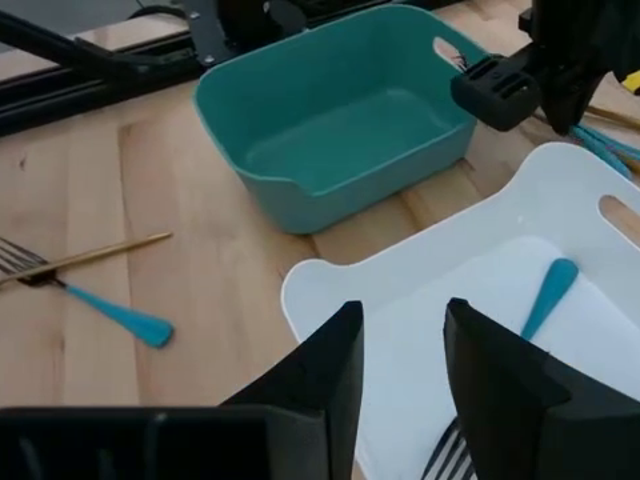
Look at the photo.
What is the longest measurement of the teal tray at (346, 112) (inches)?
9 inches.
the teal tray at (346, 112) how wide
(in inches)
6 inches.
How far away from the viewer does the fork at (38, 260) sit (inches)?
13 inches.
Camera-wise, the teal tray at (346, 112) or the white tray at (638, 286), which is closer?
The white tray.
